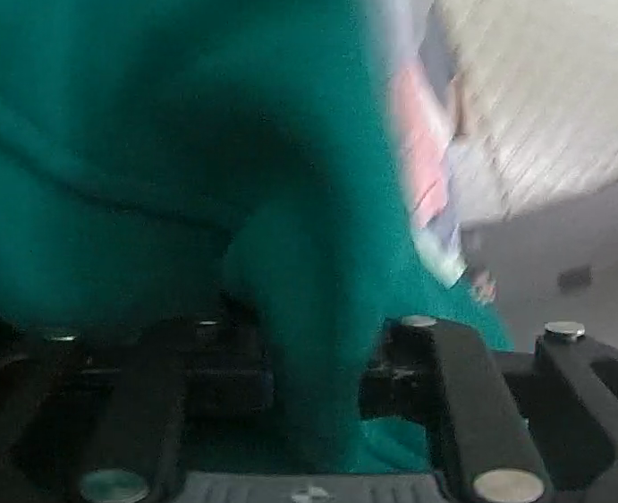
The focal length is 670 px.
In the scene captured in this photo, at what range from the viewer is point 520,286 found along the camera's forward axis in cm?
170.4

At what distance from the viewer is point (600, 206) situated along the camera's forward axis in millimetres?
1499

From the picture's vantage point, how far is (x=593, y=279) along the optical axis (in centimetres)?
169.5

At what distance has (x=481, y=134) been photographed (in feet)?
4.283

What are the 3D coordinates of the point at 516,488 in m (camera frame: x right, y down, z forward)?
(0.021, 0.025, 0.064)

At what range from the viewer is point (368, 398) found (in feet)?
0.356

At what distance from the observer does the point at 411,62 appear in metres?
0.837

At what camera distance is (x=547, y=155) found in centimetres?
136.0

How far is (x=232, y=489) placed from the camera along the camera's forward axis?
67mm

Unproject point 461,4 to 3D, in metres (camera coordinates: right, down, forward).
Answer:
(0.272, -0.429, 1.108)

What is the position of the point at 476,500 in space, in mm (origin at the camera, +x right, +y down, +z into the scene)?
(17, 26, 63)

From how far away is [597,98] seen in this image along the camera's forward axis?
1264 millimetres
